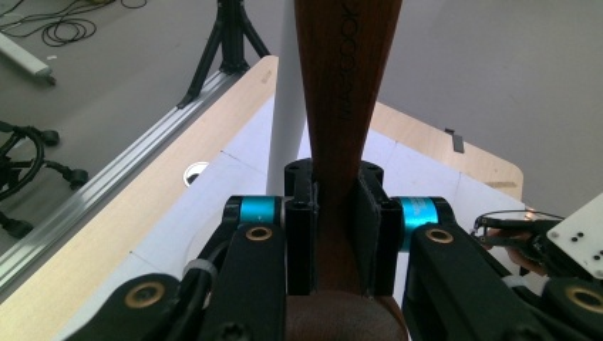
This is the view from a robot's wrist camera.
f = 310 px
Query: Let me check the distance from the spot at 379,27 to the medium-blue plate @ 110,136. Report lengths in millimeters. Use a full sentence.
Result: I can't spot any medium-blue plate.
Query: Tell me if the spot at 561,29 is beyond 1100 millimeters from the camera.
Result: yes
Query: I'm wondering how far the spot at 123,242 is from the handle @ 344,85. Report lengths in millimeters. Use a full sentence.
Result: Measured in 3D, the distance from the handle @ 344,85 to the spot at 123,242 is 443 millimeters.
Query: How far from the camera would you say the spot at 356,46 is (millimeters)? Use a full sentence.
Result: From the lens, the spot at 356,46 is about 73 millimeters away.
